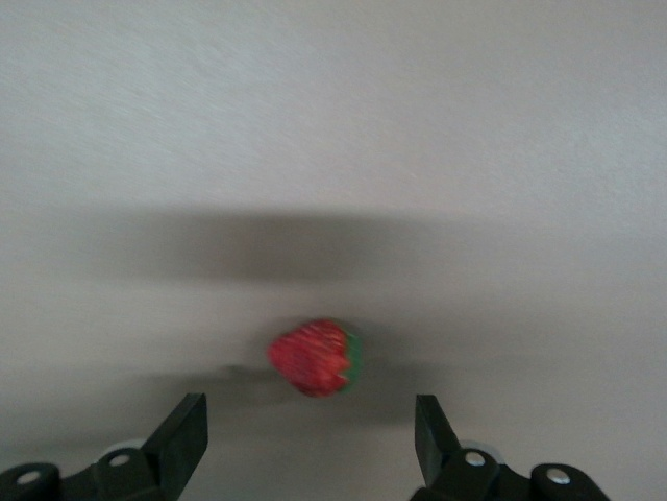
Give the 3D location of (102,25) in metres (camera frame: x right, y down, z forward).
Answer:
(-0.087, -0.085, 0.149)

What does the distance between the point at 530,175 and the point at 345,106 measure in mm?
97

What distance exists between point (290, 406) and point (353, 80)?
0.494 feet

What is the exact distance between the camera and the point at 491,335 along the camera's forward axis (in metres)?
0.208

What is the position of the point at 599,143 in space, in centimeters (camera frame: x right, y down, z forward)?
(13.1, -5.5, 19.9)

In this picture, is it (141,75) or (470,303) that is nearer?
(141,75)

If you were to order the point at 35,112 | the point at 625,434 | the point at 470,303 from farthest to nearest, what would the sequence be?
the point at 625,434, the point at 470,303, the point at 35,112

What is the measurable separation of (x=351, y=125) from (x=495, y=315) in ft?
0.390

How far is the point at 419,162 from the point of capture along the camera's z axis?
0.183 meters

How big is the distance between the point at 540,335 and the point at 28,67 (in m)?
0.256

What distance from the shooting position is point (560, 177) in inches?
7.81

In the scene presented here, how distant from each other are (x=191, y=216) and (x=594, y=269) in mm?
204

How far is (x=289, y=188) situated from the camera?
17.3cm

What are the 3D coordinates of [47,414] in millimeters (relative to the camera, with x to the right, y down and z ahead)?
(-123, 68, 171)

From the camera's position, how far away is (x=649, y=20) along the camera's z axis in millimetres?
192

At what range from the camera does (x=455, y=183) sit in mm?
188

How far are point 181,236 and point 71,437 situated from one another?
3.99 inches

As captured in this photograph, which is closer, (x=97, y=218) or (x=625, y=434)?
(x=97, y=218)

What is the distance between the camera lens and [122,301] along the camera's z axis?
168mm

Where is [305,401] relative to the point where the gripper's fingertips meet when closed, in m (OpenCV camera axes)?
(-0.005, 0.008, 0.029)

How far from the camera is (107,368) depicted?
0.172 m

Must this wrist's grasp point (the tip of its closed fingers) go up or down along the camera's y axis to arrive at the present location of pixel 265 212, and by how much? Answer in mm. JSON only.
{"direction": "up", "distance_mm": 80}

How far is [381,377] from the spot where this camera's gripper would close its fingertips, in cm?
4.8

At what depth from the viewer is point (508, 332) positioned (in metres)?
0.209

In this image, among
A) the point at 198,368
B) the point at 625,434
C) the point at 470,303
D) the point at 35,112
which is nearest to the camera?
the point at 35,112

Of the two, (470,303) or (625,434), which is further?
(625,434)

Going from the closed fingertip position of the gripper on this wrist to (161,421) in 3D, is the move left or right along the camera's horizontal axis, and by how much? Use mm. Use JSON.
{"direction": "left", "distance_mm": 69}
